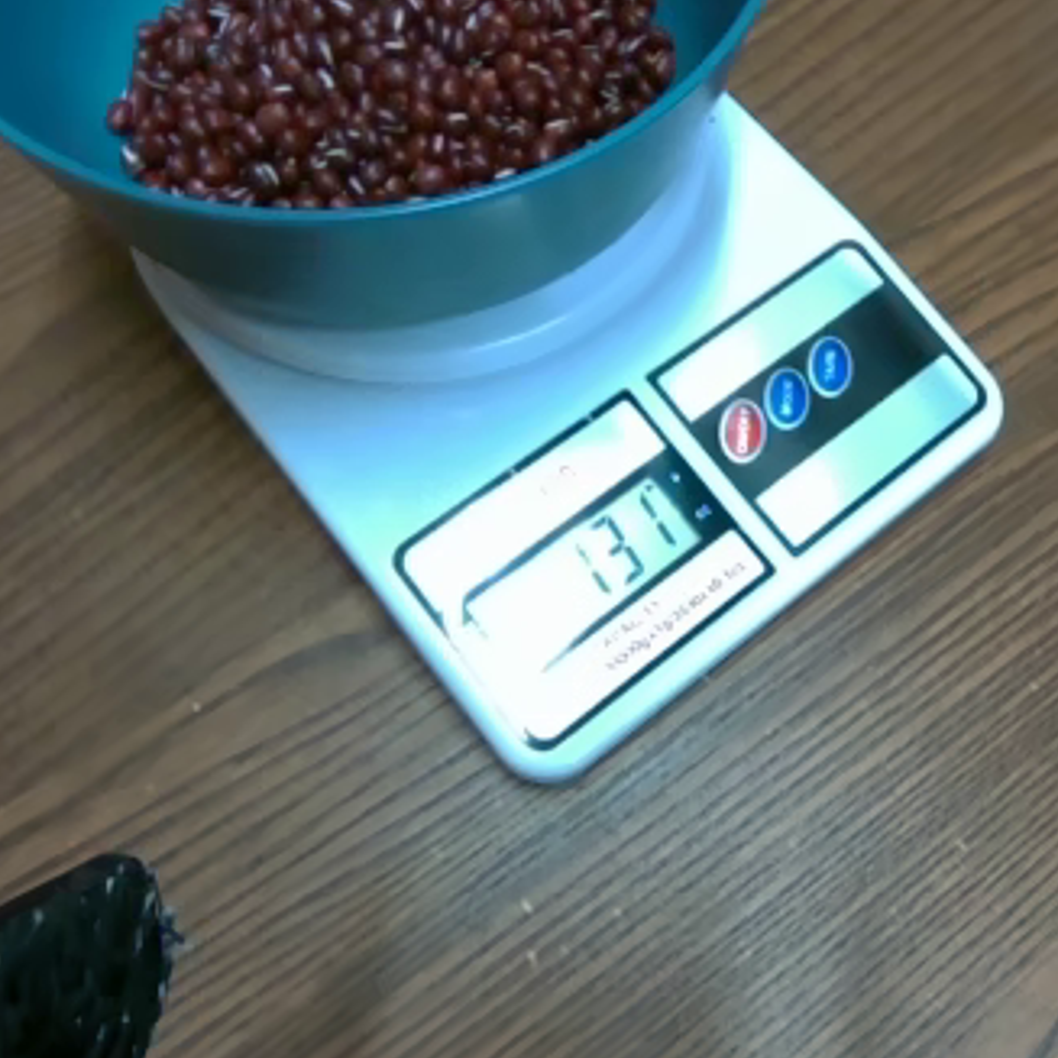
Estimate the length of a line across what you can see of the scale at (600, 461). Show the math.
Actual size ≈ 15.0 cm
Opposite edges: (335, 535), (808, 174)
Size in the image = sqrt((808 - 335)^2 + (535 - 174)^2) = 595 px
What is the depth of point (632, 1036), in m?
0.219
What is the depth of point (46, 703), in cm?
23.5
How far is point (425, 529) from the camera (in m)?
0.234
